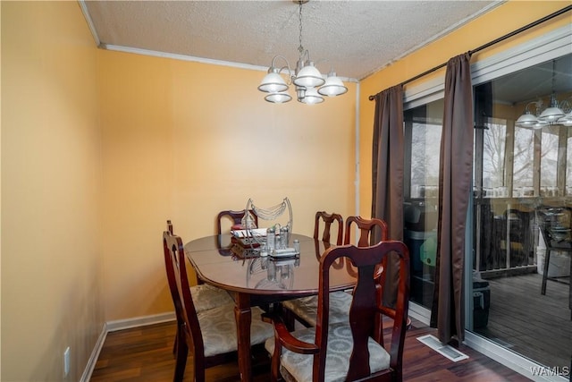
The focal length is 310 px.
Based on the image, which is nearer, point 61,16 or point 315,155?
point 61,16

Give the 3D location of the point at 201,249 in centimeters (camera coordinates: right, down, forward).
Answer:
(-63, 43, 229)

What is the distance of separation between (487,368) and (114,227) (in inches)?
122

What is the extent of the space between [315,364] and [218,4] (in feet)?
7.34

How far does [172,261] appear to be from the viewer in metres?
1.65

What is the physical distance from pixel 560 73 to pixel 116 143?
3.30 m

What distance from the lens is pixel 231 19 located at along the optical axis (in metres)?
2.31

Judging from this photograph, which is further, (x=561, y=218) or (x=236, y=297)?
(x=561, y=218)

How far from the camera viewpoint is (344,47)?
2.79 metres

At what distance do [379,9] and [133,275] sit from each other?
296 cm

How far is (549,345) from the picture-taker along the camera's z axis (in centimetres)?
205

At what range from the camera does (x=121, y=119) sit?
108 inches

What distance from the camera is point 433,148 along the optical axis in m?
2.82

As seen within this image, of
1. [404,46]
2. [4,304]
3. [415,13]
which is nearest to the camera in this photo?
[4,304]

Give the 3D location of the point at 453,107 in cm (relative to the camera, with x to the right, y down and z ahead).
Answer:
(125, -62, 230)

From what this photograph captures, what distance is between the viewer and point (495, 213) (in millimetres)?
2348

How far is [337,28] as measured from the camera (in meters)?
2.44

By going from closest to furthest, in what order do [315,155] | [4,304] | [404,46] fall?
[4,304], [404,46], [315,155]

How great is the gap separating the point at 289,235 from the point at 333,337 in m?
1.08

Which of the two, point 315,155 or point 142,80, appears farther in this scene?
point 315,155

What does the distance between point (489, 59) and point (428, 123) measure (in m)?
0.76

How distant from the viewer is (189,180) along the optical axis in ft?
9.75

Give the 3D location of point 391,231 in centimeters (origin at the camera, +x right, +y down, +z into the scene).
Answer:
(100, 38, 295)
